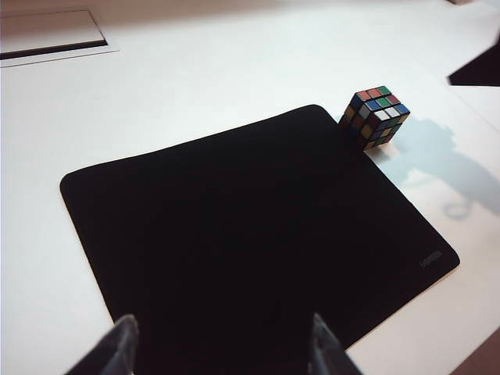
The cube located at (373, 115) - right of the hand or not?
yep
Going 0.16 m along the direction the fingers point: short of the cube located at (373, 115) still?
yep
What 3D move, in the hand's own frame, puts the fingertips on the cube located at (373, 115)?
right 0.157 m; down 0.060 m; forward 0.385 m
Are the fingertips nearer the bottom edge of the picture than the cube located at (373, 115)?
yep
